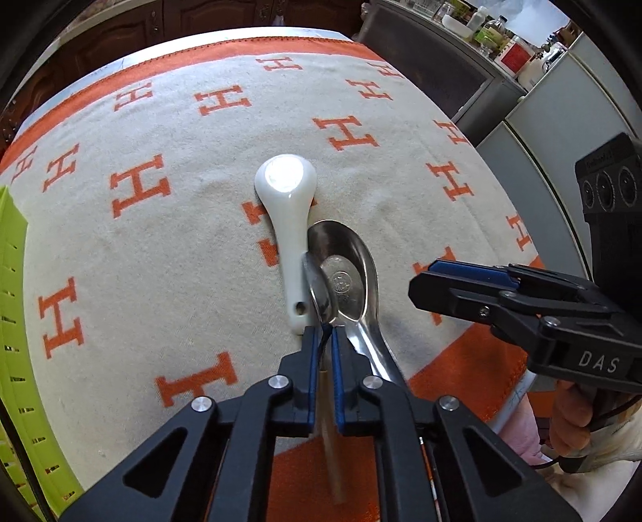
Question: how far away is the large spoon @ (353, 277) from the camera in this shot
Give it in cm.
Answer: Approx. 13.8cm

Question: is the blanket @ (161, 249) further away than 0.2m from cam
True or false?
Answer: False

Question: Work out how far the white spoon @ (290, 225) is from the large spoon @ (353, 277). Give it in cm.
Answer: Approx. 4.6cm

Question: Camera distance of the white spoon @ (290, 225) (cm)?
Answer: Approx. 13.4cm

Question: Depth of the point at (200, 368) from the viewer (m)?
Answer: Approx. 0.110m

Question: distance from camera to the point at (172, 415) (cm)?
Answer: Approx. 9.7cm

